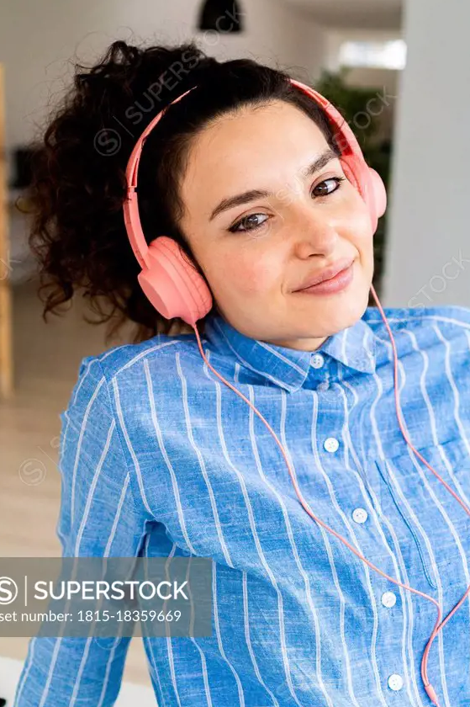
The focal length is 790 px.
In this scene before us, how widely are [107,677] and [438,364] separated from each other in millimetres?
518

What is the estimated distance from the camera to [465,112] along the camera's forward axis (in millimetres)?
2297

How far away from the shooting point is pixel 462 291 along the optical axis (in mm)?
2420

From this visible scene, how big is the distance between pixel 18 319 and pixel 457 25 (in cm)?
430

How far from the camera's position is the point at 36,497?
9.90 feet

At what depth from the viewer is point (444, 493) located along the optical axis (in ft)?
2.92

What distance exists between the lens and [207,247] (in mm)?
843

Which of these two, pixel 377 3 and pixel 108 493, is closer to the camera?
pixel 108 493

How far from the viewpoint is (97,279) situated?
39.1 inches

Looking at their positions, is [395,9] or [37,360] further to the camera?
[395,9]

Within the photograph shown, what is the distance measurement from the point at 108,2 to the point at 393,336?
273 inches

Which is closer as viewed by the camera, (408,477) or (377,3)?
(408,477)

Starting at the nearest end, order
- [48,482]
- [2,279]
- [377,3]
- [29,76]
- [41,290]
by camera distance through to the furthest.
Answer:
[41,290]
[48,482]
[2,279]
[29,76]
[377,3]

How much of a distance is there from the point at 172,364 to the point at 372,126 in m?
4.49

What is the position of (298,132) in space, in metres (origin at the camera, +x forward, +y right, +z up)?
(0.83, 0.07, 0.23)

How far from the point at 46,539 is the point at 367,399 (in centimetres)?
206

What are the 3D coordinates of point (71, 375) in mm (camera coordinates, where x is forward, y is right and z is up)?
(4508, -925, -125)

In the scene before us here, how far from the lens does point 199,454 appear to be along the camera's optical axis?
79cm

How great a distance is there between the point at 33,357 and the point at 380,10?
8.99m

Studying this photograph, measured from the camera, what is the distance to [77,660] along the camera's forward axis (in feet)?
2.77

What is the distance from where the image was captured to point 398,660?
2.65 ft

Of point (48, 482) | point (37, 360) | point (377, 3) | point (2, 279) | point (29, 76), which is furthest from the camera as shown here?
point (377, 3)

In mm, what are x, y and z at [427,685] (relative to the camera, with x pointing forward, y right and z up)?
(818, 197, -338)
